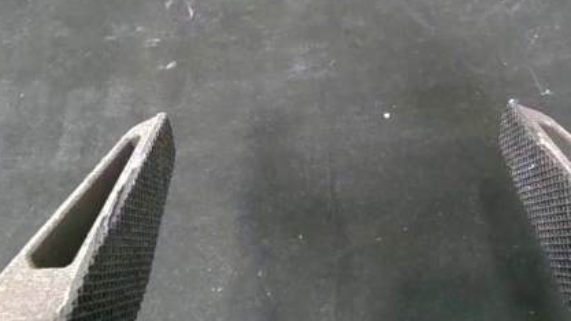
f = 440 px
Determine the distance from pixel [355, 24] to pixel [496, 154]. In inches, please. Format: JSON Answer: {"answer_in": 4}
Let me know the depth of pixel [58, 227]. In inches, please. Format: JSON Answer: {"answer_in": 3}
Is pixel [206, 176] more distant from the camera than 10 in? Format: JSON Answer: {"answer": false}
